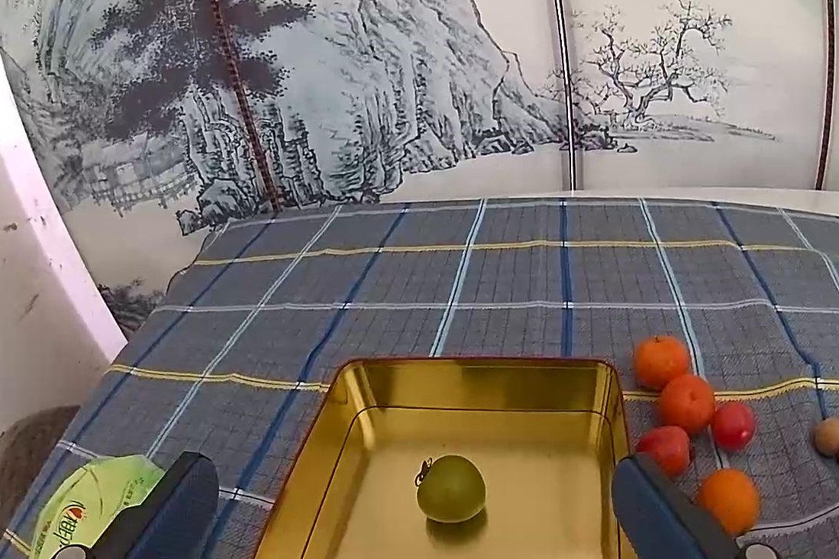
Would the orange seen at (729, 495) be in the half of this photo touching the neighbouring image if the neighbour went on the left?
No
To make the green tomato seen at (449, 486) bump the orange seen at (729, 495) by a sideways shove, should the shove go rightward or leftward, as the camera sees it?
Rightward
